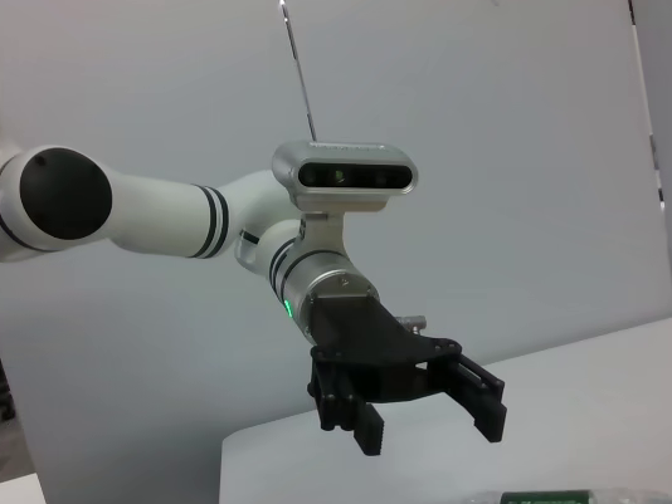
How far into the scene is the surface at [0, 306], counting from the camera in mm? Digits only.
846
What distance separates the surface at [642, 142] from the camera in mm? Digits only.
938
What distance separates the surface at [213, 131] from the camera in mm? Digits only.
859
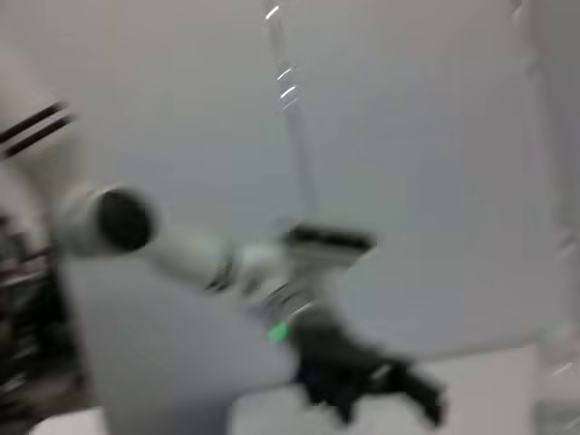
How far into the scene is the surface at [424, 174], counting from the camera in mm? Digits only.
892
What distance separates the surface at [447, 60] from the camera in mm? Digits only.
884
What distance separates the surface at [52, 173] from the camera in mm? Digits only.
553
